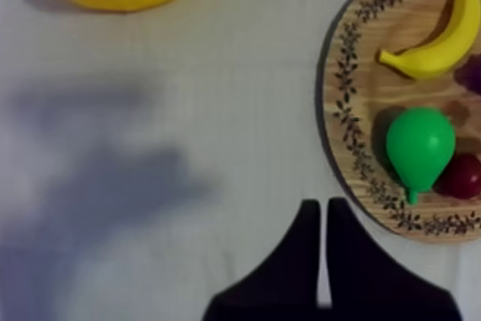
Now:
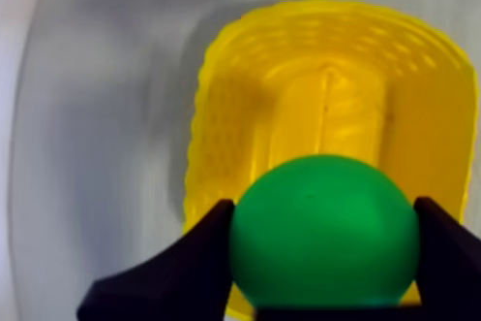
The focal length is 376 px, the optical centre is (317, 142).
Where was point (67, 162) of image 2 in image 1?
out of view
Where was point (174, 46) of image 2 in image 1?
out of view
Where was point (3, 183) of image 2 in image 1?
out of view
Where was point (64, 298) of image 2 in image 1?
out of view
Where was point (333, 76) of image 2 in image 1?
out of view
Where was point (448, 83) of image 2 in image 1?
out of view
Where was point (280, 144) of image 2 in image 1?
out of view
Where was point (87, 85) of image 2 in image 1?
out of view
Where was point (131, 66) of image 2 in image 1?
out of view
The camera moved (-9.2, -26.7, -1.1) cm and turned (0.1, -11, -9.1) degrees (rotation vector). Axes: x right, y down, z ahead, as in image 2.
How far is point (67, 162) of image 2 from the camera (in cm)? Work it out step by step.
Match in image 1: out of view, so can't triangulate
Depth ~ 32.8 cm
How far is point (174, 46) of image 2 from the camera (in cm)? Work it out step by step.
Match in image 1: out of view, so can't triangulate
Depth ~ 33.1 cm
